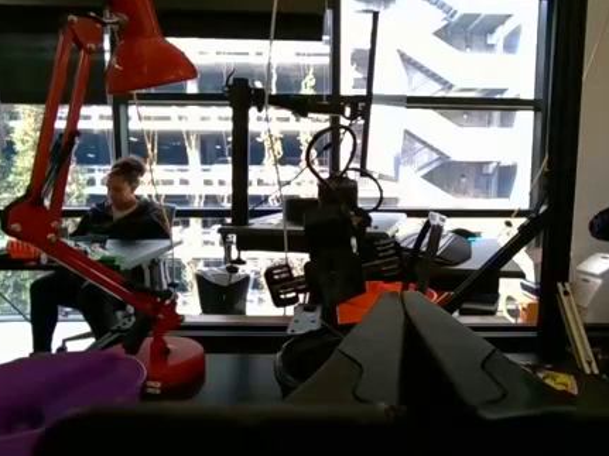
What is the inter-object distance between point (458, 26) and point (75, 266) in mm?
3483

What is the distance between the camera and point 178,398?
1.885 ft

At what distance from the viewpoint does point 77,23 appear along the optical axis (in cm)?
51.5

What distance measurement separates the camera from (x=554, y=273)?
699 mm

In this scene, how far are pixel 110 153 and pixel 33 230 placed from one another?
10.724 ft

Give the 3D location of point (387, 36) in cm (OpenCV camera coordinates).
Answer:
(62.6, -143.3, 338.4)

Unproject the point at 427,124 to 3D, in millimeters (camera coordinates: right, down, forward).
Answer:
(926, -773, 3378)

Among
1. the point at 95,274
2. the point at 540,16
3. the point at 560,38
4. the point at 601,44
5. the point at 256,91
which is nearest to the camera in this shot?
the point at 95,274

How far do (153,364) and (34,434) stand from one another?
0.327 m

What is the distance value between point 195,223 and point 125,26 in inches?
114.31

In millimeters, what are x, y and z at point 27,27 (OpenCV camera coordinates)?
(-1908, -1389, 3335)

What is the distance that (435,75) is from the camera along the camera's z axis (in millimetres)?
3361

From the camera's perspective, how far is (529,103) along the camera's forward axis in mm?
3292

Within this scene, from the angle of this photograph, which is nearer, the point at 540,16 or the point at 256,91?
the point at 256,91

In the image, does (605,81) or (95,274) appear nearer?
(95,274)

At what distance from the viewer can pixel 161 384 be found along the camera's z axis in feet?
1.943

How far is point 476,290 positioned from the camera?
0.742 meters

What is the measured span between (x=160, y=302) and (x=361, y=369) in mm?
606

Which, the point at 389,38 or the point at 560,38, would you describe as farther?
the point at 389,38

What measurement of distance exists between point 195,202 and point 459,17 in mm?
2397

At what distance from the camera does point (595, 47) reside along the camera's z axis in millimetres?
2819

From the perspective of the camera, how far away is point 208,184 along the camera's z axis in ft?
11.330

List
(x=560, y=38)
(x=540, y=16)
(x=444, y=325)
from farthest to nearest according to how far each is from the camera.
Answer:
(x=540, y=16), (x=560, y=38), (x=444, y=325)
